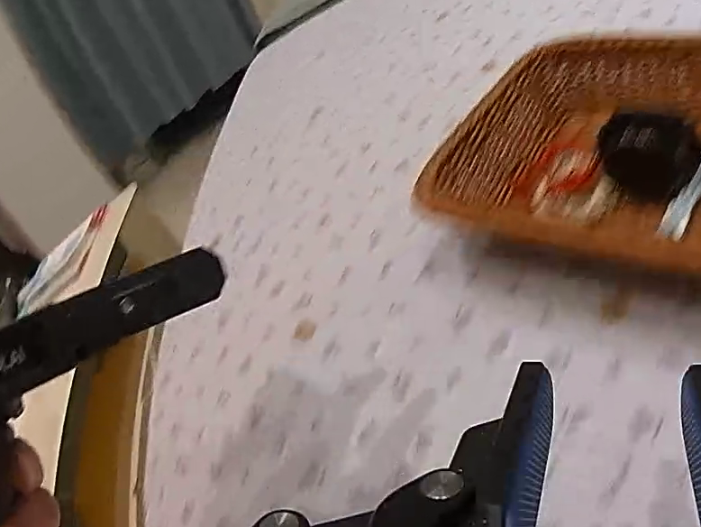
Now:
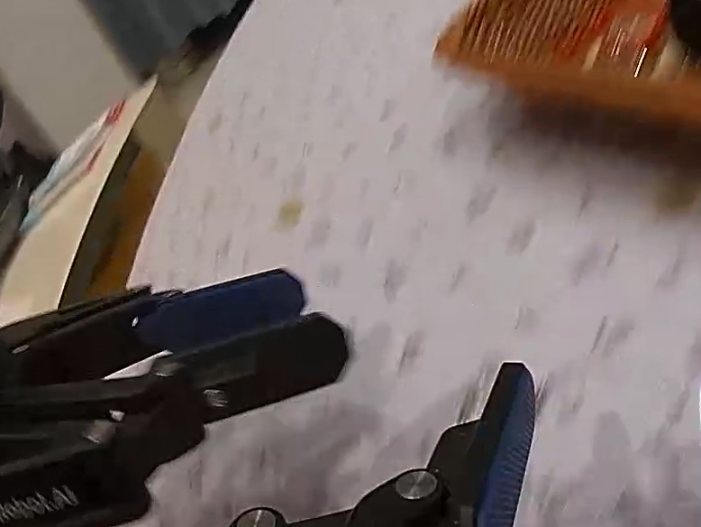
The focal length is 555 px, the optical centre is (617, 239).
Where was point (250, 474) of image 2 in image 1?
out of view
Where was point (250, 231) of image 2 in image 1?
[269, 347]
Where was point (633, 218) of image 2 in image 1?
[582, 326]
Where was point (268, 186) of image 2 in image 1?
[276, 307]
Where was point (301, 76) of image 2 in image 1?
[289, 201]
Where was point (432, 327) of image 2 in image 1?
[436, 421]
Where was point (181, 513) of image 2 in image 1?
out of view
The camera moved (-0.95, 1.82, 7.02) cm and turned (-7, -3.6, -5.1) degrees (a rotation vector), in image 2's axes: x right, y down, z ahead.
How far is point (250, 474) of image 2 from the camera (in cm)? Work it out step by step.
Same point in image 1: out of view, so can't triangulate
Estimated depth ≈ 18.1 cm
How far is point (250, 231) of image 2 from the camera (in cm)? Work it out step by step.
Same point in image 1: (269, 347)
Lens distortion: too large to triangulate
Estimated depth ≈ 27.9 cm
